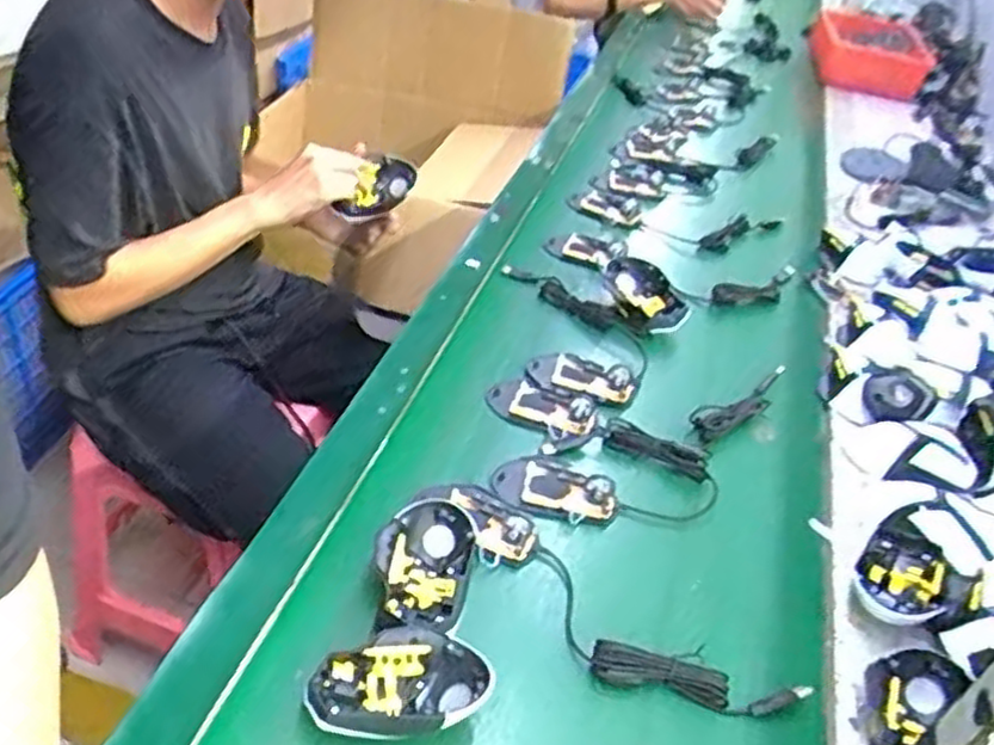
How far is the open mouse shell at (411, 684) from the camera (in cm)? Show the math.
Edges: (303, 703), (488, 662)
True span ≈ 13.0 cm
Span in the image = √((488 − 303)² + (703 − 662)²) = 189 px
Focal length ≈ 850 px
Distance = focal length × true span / span in the image = 850 × 13.0 / 189 = 58.5 cm
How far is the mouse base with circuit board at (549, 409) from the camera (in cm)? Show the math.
Edges: (488, 391), (598, 425)
True span ≈ 11.4 cm
Span in the image = √((598 − 488)² + (425 − 391)²) = 115 px
Distance = focal length × true span / span in the image = 850 × 11.4 / 115 = 84.3 cm
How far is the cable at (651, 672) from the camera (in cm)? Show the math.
Edges: (589, 658), (729, 693)
True span ≈ 10.4 cm
Span in the image = √((729 − 589)² + (693 − 658)²) = 144 px
Distance = focal length × true span / span in the image = 850 × 10.4 / 144 = 61.4 cm
